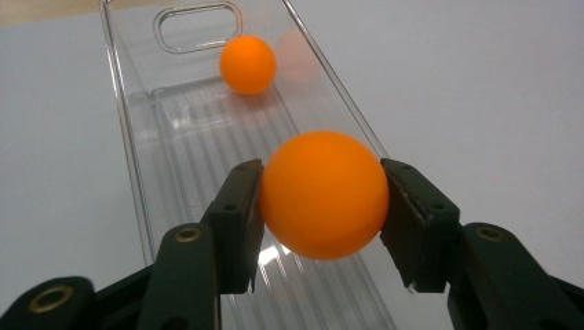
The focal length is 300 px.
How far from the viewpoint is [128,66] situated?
0.228 m

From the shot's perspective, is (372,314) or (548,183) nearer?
(372,314)

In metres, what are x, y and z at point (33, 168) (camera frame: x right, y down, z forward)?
(-0.164, 0.002, 0.188)

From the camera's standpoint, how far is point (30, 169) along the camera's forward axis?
0.617 feet

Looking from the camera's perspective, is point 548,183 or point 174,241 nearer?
point 174,241

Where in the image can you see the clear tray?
(130, 138)

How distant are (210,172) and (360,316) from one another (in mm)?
125

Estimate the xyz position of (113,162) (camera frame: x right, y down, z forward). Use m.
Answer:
(-0.117, -0.002, 0.195)

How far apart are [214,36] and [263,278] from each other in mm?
203

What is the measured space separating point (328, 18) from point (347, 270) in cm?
23.1

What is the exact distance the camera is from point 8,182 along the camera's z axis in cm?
18.3

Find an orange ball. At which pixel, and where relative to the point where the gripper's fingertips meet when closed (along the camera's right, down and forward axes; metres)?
(324, 193), offset (-0.002, -0.001, -0.045)

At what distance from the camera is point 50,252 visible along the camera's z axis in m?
0.167

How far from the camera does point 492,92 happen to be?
0.849 feet

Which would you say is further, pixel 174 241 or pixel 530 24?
pixel 530 24

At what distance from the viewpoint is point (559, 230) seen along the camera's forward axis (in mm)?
201

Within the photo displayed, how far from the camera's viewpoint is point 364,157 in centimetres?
7.7

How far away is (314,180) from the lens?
0.069 metres

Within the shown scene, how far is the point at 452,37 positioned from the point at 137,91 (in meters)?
0.289
